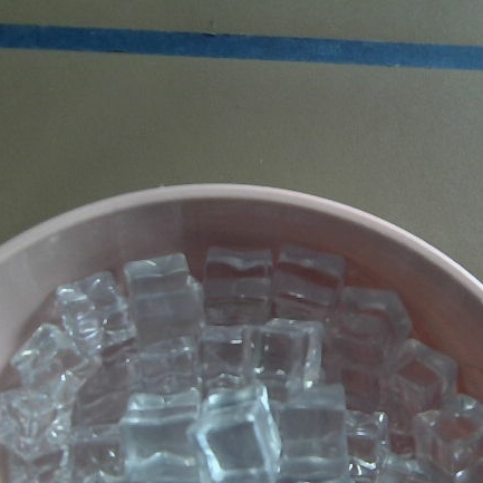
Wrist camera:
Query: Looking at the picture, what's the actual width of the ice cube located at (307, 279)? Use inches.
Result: That'd be about 0.9 inches.
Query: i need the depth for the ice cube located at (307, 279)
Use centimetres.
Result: Somewhere near 17.7 centimetres.
